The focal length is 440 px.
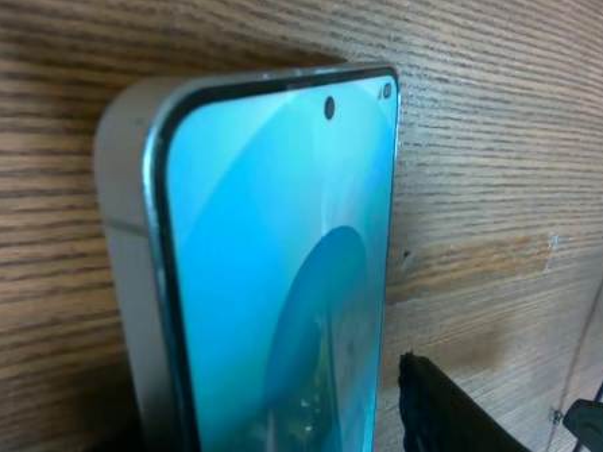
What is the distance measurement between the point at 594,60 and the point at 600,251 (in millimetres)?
97

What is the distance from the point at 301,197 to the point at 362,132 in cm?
2.0

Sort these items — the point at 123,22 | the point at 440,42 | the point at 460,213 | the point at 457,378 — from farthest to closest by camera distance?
the point at 457,378
the point at 460,213
the point at 440,42
the point at 123,22

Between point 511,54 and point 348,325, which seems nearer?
point 348,325

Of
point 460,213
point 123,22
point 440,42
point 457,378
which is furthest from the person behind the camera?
point 457,378

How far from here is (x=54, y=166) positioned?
0.223 ft

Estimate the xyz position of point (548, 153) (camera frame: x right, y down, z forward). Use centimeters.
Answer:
(8.4, -2.5, 14.4)

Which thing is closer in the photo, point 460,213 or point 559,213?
point 460,213

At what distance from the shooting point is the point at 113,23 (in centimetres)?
6.6

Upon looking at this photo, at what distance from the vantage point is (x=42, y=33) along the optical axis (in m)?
0.062

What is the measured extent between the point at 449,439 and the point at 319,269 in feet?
0.109

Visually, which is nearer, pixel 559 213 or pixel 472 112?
pixel 472 112

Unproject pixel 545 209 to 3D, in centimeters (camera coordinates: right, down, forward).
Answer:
(8.9, -0.6, 15.5)

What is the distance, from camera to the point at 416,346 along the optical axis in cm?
13.7

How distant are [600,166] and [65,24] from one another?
0.615ft

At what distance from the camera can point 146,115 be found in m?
0.044

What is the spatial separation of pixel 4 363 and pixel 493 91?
126mm

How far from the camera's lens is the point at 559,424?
24.6cm

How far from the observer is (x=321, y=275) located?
0.073m

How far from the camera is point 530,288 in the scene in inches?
6.66

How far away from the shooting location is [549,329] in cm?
19.3

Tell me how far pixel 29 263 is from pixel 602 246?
222 mm

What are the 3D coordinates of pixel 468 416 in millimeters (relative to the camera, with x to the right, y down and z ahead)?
(26, 29, 66)
